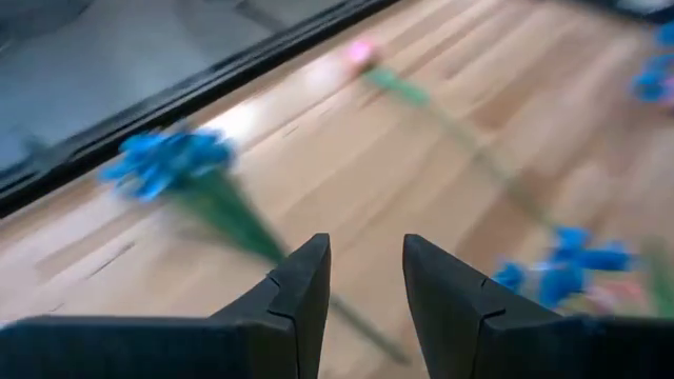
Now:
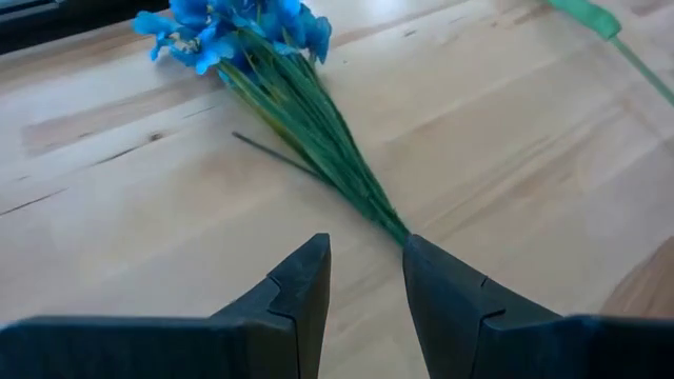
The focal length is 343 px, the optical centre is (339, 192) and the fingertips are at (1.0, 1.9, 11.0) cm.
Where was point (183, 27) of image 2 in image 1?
[132, 170]
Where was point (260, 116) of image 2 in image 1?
[194, 217]
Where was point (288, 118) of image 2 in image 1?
[212, 215]
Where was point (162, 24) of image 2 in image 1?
[117, 171]
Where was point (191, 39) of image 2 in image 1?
[140, 177]
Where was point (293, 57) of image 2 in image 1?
[210, 173]
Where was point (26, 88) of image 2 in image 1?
[29, 236]
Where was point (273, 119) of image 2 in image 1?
[203, 217]
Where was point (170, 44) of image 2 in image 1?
[123, 186]
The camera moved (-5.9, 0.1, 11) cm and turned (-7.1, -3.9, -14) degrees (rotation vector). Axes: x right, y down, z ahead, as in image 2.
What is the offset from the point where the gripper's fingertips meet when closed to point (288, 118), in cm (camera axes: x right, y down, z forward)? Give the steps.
Same point in image 1: (212, 215)
Lens distortion: small
With the camera's turn undone = (212, 215) rotated by (7.1, 3.9, 14) degrees = (241, 145)
Shift in x = 241 - 288 = -47 px
Pixels from centre = 241 - 339 = -98 px
Depth = (focal length * move right - pixels from centre * move ahead) / shift = (343 * (-5.9) - (-98) * 11) / (-47) = (-2023.7 - (-1078)) / (-47) = -945.7 / (-47) = 20.1 cm
Right of the camera = (x - centre x) * depth / focal length = (288 - 339) * 20.1 / 343 = -3.0 cm
Down from the camera = (y - centre y) * depth / focal length = (118 - 192) * 20.1 / 343 = -4.3 cm
Offset = (right, down, depth) - fingertips = (-3.0, -4.3, 20.1) - (1.0, 1.9, 11.0) = (-4.0, -6.2, 9.1) cm
If I closed now, would that point be between the fingertips? no
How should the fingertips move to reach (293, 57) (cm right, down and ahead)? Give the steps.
Same point in image 1: (210, 173)
Lens distortion: small
With the camera's turn undone = (210, 173) rotated by (7.1, 3.9, 14) degrees = (247, 103)
Shift in x = 247 - 293 = -46 px
Pixels from centre = 247 - 339 = -92 px
Depth = (focal length * move right - pixels from centre * move ahead) / shift = (343 * (-5.9) - (-92) * 11) / (-46) = (-2023.7 - (-1012)) / (-46) = -1011.7 / (-46) = 22.0 cm
Right of the camera = (x - centre x) * depth / focal length = (293 - 339) * 22.0 / 343 = -3.0 cm
Down from the camera = (y - centre y) * depth / focal length = (57 - 192) * 22.0 / 343 = -8.7 cm
Offset = (right, down, depth) - fingertips = (-3.0, -8.7, 22.0) - (1.0, 1.9, 11.0) = (-4.0, -10.6, 11.0) cm
If I closed now, would that point be between the fingertips? no
